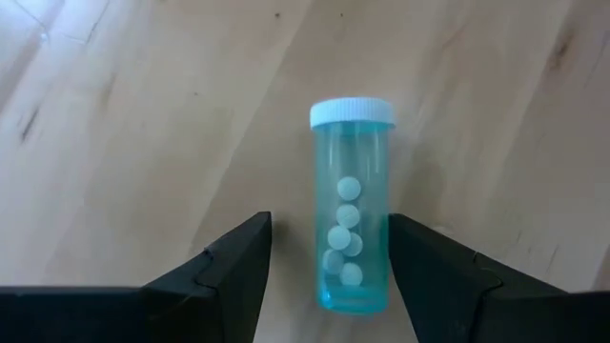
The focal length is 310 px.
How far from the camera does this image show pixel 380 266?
0.101 m

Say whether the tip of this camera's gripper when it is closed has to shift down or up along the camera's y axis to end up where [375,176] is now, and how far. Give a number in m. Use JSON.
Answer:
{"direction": "up", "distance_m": 0.018}

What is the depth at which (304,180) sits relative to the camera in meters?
0.112

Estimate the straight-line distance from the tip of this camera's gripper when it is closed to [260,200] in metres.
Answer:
0.029

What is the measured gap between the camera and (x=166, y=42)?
0.118 meters

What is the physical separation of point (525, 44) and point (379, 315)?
11.4cm

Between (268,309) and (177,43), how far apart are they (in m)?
0.105

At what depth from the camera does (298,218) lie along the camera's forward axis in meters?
0.111

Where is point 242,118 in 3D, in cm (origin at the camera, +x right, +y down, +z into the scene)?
(-2.4, -2.1, 11.5)

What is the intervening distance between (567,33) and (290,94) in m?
0.107

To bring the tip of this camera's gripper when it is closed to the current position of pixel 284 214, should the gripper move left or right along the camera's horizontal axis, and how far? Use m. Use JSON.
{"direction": "left", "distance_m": 0.018}

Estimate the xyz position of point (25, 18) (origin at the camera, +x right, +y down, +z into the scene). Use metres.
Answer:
(-0.110, -0.061, 0.119)

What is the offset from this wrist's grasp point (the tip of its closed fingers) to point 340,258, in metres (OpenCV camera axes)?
(0.001, 0.008, -0.011)

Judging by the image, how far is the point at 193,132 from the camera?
11.4 centimetres

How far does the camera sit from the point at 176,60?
0.384 feet

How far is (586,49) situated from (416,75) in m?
0.064

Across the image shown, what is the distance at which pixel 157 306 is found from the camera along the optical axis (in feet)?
0.117

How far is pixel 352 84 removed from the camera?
0.377 ft

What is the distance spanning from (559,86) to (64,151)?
0.186m

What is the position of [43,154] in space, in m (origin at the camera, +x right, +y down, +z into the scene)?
(-0.099, -0.007, 0.115)

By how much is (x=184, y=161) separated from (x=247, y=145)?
0.079 ft

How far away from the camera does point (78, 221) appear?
112 millimetres
